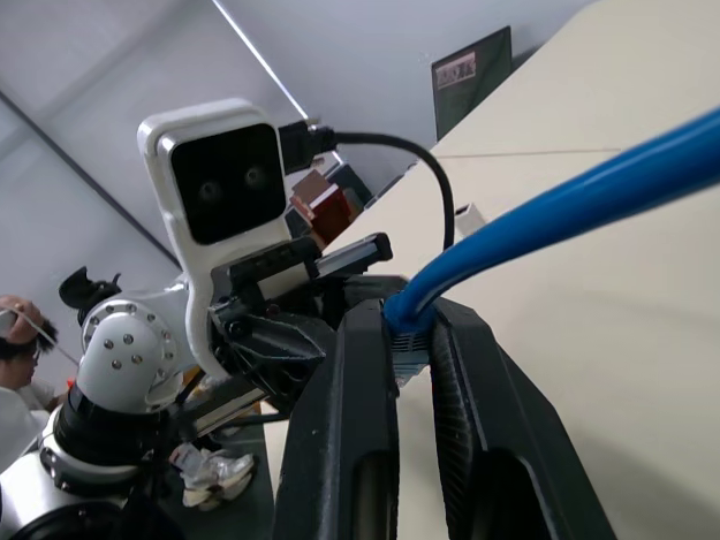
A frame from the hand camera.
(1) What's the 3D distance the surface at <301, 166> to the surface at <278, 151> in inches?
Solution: Roughly 0.7 inches.
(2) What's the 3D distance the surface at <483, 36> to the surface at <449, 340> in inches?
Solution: Roughly 40.9 inches.
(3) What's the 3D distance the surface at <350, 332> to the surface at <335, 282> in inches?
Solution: Roughly 3.8 inches.
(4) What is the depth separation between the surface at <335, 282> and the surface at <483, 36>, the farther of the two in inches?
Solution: Roughly 30.7 inches.
